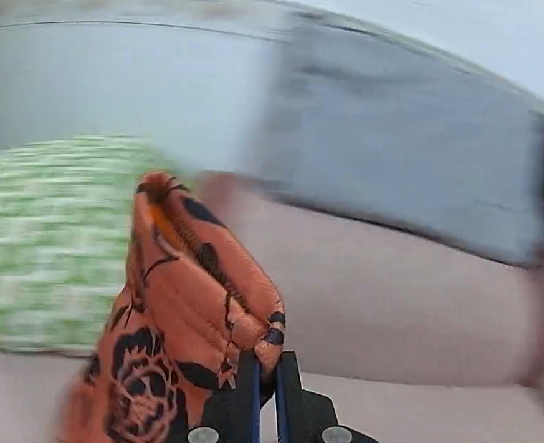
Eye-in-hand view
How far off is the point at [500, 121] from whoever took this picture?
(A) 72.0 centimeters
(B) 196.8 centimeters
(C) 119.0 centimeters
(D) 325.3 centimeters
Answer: A
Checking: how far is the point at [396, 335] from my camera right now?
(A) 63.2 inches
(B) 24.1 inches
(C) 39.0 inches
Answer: B
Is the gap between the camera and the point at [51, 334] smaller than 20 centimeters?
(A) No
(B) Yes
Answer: A
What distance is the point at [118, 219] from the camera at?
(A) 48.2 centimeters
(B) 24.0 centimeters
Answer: A
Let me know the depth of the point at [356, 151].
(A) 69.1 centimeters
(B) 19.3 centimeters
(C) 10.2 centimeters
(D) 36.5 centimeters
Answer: A
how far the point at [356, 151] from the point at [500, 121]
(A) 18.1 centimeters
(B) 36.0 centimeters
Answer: B
